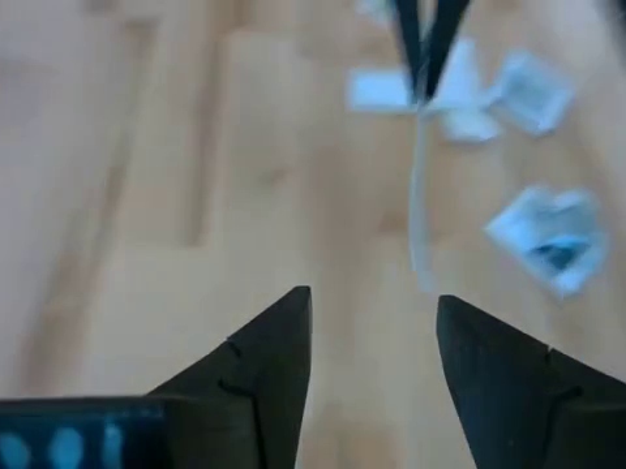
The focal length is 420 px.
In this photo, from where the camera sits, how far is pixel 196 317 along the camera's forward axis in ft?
0.630

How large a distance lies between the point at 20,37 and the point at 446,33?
0.239 metres

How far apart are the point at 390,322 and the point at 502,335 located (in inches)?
4.96

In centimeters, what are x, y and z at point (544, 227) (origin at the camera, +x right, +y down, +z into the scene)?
(13.6, -0.4, 23.9)

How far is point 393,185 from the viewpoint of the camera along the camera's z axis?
239 millimetres

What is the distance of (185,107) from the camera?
9.54 inches

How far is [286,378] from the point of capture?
82 millimetres

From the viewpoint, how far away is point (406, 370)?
0.635ft

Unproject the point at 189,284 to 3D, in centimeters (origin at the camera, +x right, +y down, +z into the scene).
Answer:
(-5.6, 2.3, 19.8)

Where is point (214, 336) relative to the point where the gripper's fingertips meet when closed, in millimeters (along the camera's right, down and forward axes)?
(-60, 25, 81)

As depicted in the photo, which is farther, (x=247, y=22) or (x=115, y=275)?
(x=247, y=22)

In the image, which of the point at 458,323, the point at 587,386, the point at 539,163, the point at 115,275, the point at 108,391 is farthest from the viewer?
the point at 539,163

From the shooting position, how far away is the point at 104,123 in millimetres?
230

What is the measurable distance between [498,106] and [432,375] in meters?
0.188

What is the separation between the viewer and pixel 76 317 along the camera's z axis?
18.6cm

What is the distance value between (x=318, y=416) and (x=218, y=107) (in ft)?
0.571

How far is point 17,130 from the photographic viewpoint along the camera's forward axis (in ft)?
0.725

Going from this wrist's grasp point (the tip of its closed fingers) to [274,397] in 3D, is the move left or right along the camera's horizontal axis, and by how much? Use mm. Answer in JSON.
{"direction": "left", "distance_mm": 23}

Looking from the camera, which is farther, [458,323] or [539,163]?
[539,163]

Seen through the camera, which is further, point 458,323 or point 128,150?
point 128,150

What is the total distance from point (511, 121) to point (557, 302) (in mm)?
125

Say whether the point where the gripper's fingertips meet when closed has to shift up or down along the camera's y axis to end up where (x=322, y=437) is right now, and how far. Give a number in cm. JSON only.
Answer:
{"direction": "down", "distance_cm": 6.6}

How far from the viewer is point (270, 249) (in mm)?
211

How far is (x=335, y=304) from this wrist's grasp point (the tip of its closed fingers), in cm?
9.6

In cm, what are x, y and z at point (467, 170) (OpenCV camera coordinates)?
(9.4, -3.9, 25.1)

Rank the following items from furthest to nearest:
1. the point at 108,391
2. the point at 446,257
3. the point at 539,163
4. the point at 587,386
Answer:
the point at 539,163
the point at 446,257
the point at 108,391
the point at 587,386

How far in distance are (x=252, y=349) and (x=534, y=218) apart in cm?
22.1
